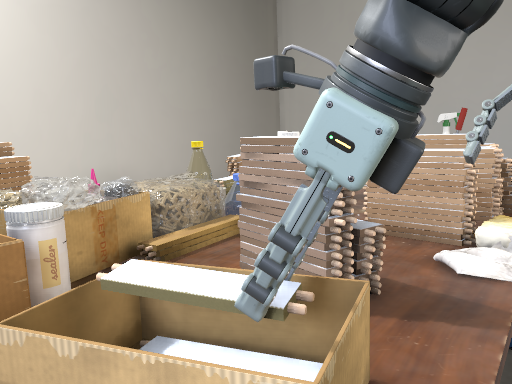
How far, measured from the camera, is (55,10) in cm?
214.9

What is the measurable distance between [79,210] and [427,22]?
66.6 cm

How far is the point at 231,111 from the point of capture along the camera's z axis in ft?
10.839

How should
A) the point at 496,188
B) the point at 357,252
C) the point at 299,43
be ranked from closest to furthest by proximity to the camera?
the point at 357,252 → the point at 496,188 → the point at 299,43

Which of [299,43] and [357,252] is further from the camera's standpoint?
[299,43]

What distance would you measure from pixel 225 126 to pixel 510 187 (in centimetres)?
228.1

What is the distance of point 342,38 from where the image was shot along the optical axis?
3.470m

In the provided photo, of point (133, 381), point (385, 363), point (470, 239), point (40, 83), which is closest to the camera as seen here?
point (133, 381)

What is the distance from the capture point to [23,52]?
2.033m

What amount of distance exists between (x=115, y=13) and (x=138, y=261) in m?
2.296

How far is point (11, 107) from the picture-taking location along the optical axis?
78.79 inches

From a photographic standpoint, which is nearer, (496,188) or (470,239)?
(470,239)

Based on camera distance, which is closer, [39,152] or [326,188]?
[326,188]

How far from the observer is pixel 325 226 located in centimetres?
61.3

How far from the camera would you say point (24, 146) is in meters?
2.058

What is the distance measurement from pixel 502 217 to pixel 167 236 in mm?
681

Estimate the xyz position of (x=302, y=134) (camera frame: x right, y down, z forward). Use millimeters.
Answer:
(30, -37, 300)

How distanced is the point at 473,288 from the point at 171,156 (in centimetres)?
232.3

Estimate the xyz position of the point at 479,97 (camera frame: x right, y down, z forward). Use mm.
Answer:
(1448, -612, 3019)

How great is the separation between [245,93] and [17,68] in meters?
1.722

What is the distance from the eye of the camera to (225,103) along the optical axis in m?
3.242

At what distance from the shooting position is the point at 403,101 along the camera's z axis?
0.945 feet

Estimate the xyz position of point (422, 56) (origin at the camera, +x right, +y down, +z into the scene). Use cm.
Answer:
(9.8, -8.0, 27.5)
